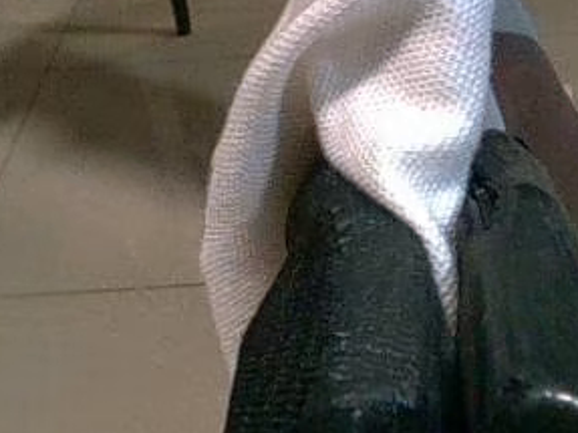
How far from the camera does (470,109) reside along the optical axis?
0.069m

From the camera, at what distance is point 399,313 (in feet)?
0.204

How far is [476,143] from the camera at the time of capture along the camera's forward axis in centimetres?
7.0

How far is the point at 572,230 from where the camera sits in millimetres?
66

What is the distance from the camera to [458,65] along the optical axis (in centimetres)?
6.7

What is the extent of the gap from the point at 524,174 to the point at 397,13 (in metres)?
0.018

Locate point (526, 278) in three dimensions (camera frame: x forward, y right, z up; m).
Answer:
(0.061, 0.018, -0.005)

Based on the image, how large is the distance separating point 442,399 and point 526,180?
0.020 meters

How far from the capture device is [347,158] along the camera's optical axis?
0.070 metres

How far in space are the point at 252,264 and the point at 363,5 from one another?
30 mm

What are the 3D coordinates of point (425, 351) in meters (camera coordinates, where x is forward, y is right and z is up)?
(0.061, 0.010, -0.010)

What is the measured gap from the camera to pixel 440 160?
68mm

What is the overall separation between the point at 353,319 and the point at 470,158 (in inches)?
0.74

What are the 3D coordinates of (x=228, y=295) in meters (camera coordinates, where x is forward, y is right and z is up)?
(0.087, -0.006, -0.008)

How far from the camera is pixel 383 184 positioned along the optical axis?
6.7 centimetres

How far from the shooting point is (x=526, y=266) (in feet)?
0.203
